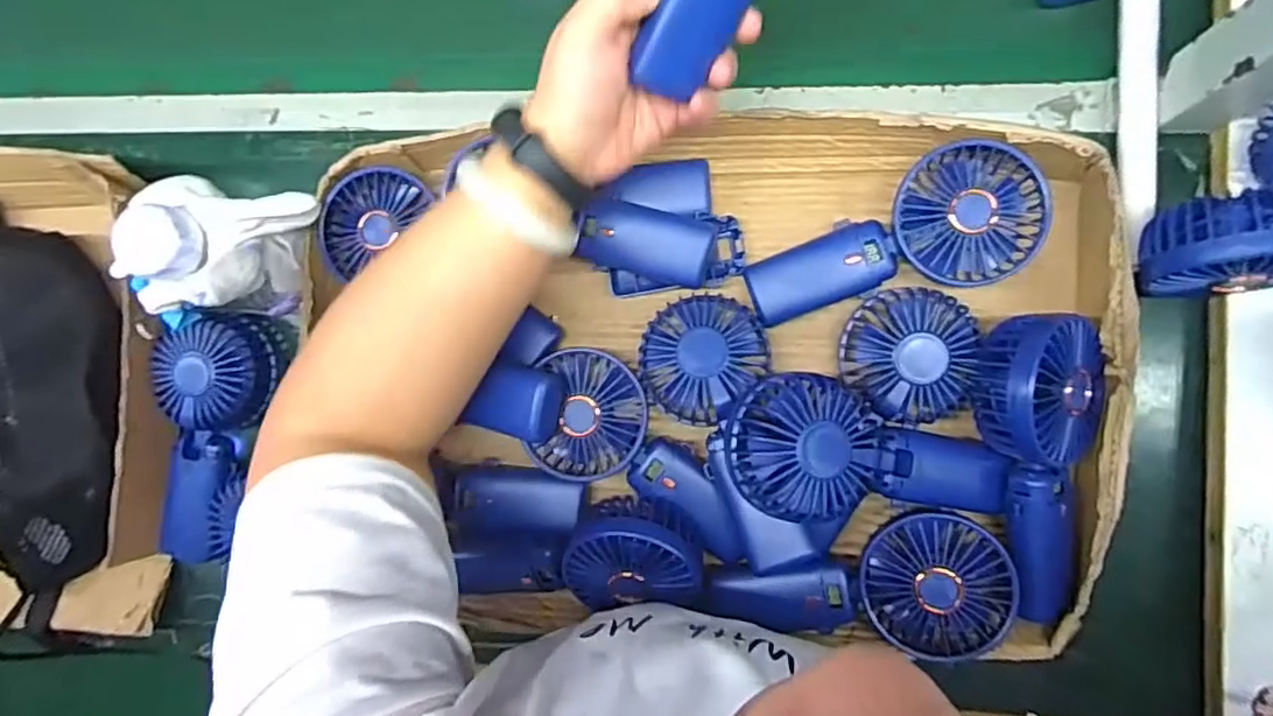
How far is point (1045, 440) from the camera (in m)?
0.383
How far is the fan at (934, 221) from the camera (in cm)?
44.1
